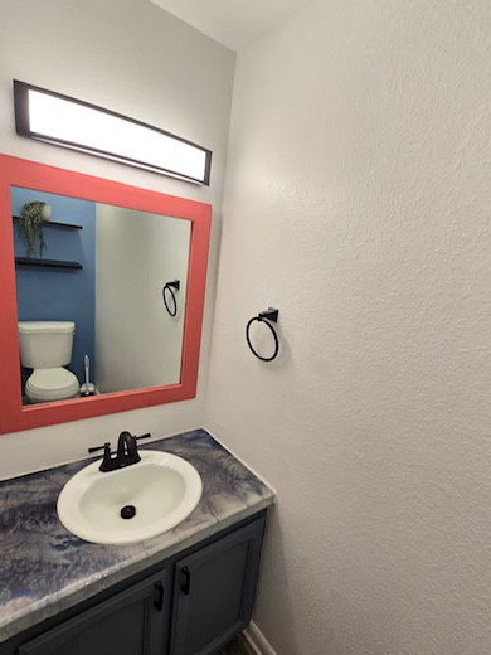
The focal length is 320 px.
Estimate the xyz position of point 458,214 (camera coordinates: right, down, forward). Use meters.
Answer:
(0.47, -0.25, 0.71)

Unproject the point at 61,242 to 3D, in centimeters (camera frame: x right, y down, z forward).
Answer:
(-63, -29, 113)

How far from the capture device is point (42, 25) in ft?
3.23

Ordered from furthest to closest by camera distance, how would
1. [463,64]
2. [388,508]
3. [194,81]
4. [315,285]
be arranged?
[194,81], [315,285], [388,508], [463,64]

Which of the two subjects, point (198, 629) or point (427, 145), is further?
point (198, 629)

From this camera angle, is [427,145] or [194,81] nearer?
[427,145]

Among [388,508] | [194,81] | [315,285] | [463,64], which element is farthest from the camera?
[194,81]

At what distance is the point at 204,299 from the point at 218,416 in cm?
56

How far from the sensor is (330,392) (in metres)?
1.00

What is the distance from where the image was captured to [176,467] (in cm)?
130

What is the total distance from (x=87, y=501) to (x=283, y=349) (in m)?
0.89

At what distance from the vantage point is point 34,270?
1098 millimetres

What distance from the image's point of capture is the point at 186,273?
1.42 metres

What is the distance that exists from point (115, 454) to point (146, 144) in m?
1.20

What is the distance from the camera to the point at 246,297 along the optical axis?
1315 mm

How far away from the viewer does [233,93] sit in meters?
1.34

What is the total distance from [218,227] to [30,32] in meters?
0.79

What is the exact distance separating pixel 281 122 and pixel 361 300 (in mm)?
693

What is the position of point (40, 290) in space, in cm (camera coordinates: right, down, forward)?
(-70, -12, 113)

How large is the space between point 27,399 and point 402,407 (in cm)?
123

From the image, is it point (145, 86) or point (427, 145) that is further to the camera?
point (145, 86)

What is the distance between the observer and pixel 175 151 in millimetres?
1221

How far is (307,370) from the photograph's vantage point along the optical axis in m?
1.07
